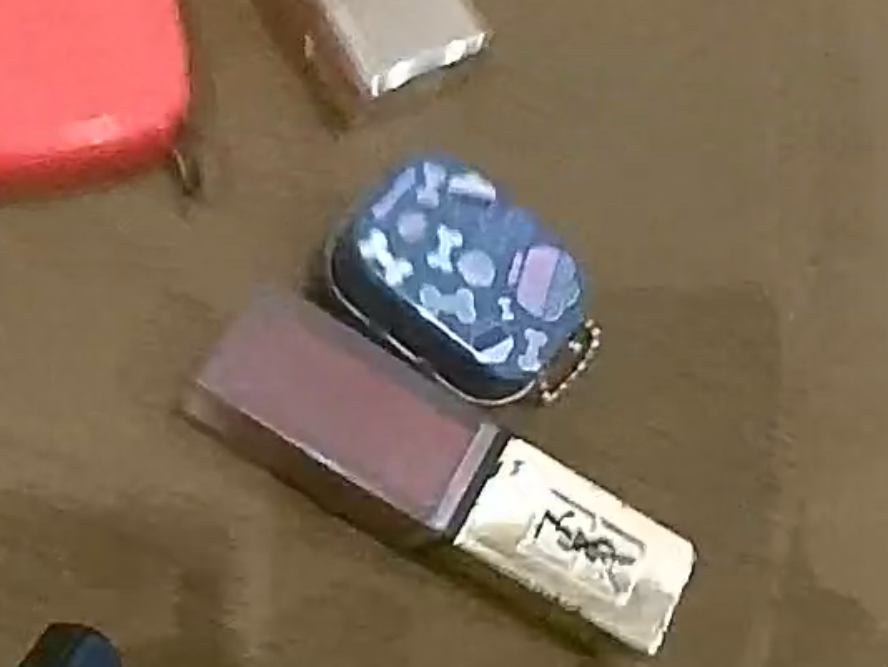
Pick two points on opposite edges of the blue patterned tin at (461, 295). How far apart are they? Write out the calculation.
True span ≈ 2.8 cm
Opposite edges: (415, 368), (518, 205)
Span in pixels = √((518 − 415)² + (368 − 205)²) = 193 px
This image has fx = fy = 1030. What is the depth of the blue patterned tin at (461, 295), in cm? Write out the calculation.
Depth = focal length × true span ÷ span in pixels = 1030 × 2.8 ÷ 193 = 14.9 cm
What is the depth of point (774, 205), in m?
0.201
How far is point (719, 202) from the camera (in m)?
0.196
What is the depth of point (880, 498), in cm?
19.3
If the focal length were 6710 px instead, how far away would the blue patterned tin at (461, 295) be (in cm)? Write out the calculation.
Depth = focal length × true span ÷ span in pixels = 6710 × 2.8 ÷ 193 = 97.3 cm
